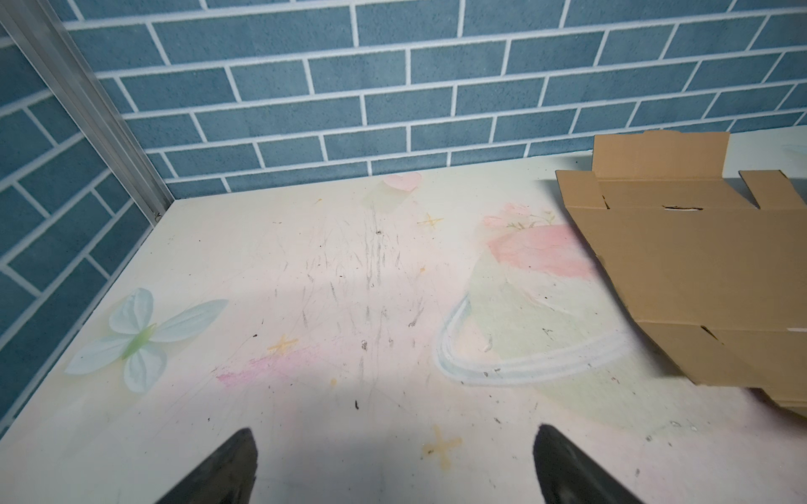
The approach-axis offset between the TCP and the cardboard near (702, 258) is seventeen centimetres.
